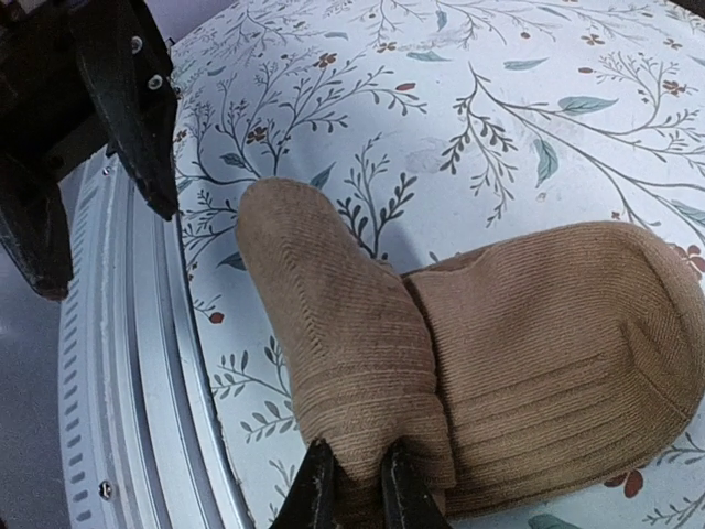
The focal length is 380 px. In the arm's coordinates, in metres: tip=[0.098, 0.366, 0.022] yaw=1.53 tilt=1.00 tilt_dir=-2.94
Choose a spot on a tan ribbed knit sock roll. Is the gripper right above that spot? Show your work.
Tan ribbed knit sock roll: pixel (350, 331)
Going straight down, the gripper lands at: (359, 454)
Error right in the picture: about 0.007 m (measured parallel to the ground, though from here the point appears left of the landing spot)
Error up in the picture: about 0.028 m
Picture right, in the arm's axes = (cos(yaw), sin(yaw)) = (cos(1.53), sin(1.53)) = (0.041, 0.999)
Picture up, in the arm's axes = (-sin(yaw), cos(yaw)) = (-0.999, 0.041)
Move = error right * picture right + error up * picture up = 0.007 * (0.041, 0.999) + 0.028 * (-0.999, 0.041) = (-0.028, 0.008) m
New position = tip + move = (0.098, 0.366) + (-0.028, 0.008) = (0.070, 0.374) m
Length of the move = sqrt((-0.028)^2 + 0.008^2) = 0.029 m
Lined up (within 0.02 m)? 0.029 >= 0.02, so no
